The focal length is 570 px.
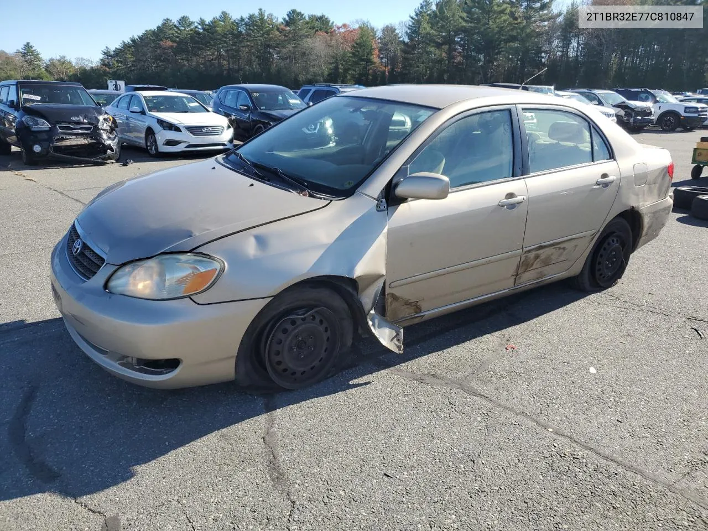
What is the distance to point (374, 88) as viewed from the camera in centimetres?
464

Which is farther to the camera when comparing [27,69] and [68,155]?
[27,69]

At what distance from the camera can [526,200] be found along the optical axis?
3.95 meters

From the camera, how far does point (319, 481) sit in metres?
2.59

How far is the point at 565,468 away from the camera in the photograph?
2.74 metres

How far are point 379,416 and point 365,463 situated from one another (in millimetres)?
400

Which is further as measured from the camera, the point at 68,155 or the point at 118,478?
the point at 68,155

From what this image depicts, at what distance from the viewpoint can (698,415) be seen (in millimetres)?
3227

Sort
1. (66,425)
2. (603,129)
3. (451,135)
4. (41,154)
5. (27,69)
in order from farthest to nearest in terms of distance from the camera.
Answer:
(27,69) → (41,154) → (603,129) → (451,135) → (66,425)

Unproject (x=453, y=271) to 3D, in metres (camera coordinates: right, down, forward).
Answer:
(0.65, 0.04, 3.72)

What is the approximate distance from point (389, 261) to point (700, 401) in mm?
2024

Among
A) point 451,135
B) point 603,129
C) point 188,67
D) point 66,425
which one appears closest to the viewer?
point 66,425

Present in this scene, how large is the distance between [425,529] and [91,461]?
1.56 metres

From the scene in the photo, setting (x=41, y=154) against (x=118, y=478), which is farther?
(x=41, y=154)

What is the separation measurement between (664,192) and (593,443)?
310 centimetres

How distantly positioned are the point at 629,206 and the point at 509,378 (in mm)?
2157

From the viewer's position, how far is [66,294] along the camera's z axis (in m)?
3.04

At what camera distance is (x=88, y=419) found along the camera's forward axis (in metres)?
2.95

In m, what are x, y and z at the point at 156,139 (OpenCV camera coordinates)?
(-4.53, -2.89, 13.04)

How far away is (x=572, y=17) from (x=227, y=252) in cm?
6277

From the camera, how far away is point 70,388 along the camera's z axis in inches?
127

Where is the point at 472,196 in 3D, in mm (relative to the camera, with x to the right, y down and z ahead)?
(777, -455, 3719)

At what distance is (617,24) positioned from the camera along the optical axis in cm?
5300
